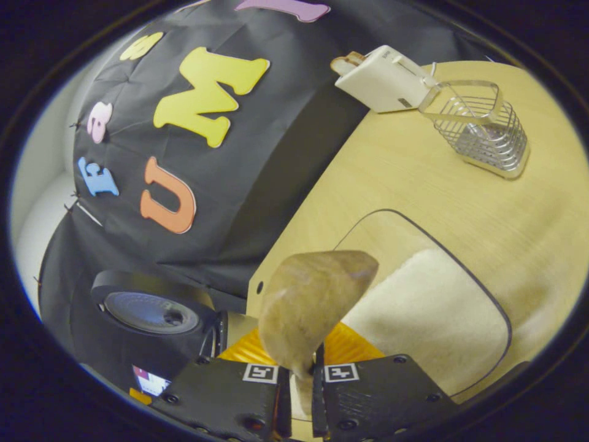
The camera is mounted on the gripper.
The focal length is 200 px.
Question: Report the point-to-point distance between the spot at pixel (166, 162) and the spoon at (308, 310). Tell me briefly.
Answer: It's about 78.9 centimetres.

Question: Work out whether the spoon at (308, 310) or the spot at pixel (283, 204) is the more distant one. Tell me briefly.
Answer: The spot at pixel (283, 204) is farther.

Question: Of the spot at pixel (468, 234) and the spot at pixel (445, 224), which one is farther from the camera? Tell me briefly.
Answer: The farther one is the spot at pixel (445, 224).

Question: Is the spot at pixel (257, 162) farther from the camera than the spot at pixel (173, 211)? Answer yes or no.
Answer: No.

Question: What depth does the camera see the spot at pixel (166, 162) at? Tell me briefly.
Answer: It's roughly 61.8 centimetres from the lens.

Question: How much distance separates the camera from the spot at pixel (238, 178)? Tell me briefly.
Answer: 65.3 centimetres, roughly.

